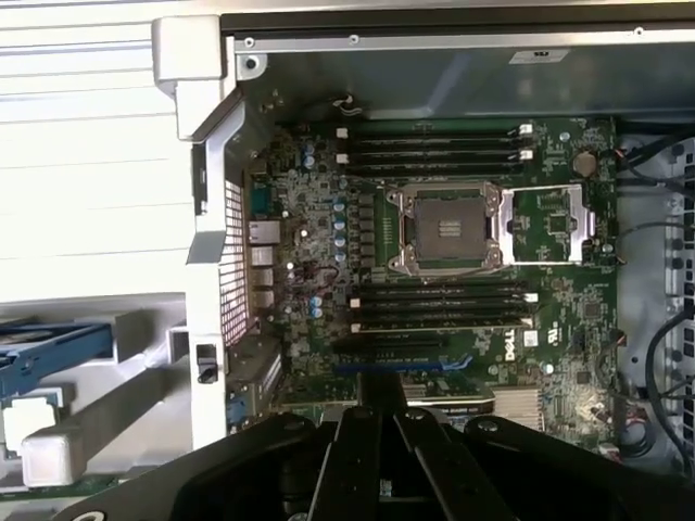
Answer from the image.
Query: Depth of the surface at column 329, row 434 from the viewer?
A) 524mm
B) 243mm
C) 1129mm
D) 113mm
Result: D)
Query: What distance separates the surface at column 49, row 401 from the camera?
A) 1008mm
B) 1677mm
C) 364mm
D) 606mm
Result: C)
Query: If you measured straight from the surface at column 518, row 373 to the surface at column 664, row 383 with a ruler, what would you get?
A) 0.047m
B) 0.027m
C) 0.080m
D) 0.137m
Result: D)
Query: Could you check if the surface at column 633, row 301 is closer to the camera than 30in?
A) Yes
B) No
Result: A)
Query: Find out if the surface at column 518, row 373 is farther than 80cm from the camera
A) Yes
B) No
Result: B)
